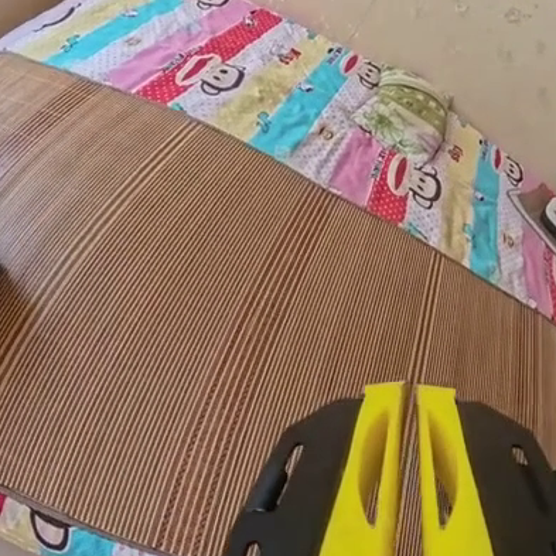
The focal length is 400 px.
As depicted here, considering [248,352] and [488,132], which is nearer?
[248,352]

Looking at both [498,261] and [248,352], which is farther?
[498,261]

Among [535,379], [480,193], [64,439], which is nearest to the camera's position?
[64,439]

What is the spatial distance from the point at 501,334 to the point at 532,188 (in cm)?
84.4

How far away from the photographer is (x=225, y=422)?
0.601m

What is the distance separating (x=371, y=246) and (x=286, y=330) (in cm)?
30.9

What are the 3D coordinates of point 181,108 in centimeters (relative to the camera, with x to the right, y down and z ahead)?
(-25.0, -41.2, 97.1)

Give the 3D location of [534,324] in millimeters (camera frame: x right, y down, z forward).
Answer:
(686, 99, 927)

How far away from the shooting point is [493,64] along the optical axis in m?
1.239

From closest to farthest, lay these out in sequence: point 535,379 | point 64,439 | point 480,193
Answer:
1. point 64,439
2. point 535,379
3. point 480,193

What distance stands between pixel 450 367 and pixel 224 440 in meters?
0.490

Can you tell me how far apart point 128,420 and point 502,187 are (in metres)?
1.357

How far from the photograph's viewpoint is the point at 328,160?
3.422 ft

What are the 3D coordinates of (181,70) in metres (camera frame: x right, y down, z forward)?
(-0.289, -0.566, 1.063)

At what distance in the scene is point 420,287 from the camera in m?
0.871

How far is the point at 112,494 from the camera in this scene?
502 millimetres

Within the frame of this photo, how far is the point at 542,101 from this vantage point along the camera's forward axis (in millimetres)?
1229

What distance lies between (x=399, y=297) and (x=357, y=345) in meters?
0.173

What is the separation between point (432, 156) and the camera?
3.940 ft

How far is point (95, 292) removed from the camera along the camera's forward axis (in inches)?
26.19

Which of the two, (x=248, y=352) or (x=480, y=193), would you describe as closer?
(x=248, y=352)

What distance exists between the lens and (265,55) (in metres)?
1.221

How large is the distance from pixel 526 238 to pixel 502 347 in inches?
20.58
